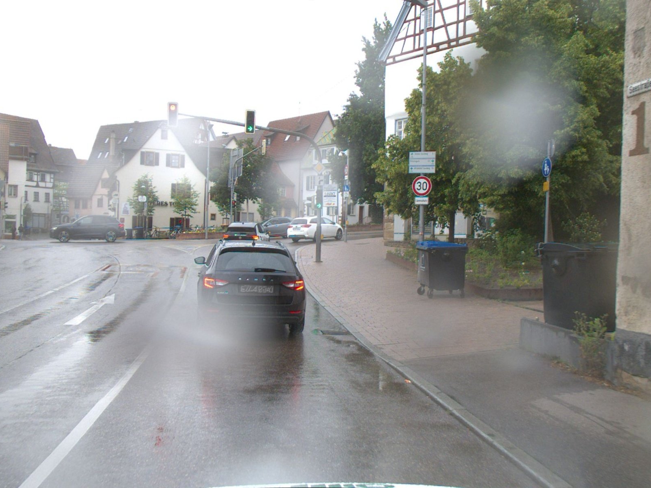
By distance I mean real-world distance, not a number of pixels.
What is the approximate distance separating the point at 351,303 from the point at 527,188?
526 centimetres

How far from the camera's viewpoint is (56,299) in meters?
14.5

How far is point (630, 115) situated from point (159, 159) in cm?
6203

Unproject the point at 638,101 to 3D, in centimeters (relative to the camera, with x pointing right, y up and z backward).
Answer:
(319, 139, -677)

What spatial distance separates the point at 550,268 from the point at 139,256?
22503 millimetres

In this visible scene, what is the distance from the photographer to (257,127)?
27987 mm

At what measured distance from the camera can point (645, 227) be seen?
6.63 meters

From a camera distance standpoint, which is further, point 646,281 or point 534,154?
point 534,154

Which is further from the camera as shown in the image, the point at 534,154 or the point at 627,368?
the point at 534,154

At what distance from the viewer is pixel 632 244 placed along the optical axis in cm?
682

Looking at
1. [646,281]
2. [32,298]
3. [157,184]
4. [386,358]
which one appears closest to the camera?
[646,281]

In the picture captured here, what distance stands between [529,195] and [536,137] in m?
1.41

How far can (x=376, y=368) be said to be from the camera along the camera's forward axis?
26.7 feet

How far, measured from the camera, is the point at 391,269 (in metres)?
23.9

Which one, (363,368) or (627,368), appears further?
(363,368)

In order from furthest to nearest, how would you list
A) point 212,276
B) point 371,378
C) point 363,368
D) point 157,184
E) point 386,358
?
point 157,184
point 212,276
point 386,358
point 363,368
point 371,378

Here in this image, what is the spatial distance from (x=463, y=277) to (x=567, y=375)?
8756 millimetres

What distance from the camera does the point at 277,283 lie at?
9.77 m

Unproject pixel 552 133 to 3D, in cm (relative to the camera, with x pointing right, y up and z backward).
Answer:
(557, 260, -1628)

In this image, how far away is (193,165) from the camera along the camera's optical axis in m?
66.5

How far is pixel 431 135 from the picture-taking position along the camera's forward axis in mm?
24388

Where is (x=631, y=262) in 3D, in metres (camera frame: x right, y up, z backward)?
(3.14, -0.18, -6.82)

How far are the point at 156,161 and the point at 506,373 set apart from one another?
61460mm
